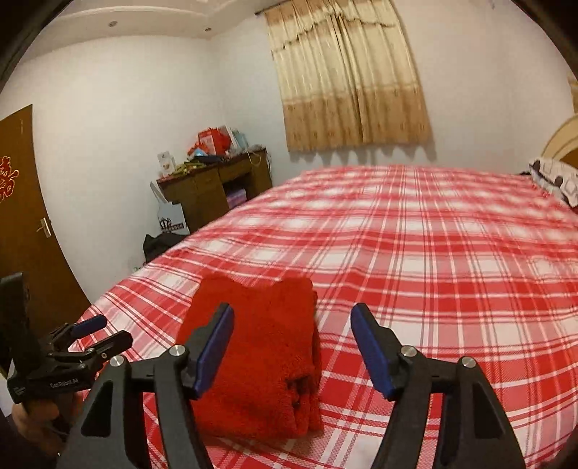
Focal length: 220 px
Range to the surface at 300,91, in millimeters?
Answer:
About 1881 millimeters
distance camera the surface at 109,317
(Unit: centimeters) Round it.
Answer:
About 37 centimeters
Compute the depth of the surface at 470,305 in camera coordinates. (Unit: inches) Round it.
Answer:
About 10 inches
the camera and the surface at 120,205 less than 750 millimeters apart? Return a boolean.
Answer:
False
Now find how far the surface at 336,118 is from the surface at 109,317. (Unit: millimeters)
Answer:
About 2251 millimeters
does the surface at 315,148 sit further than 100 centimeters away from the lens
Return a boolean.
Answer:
True
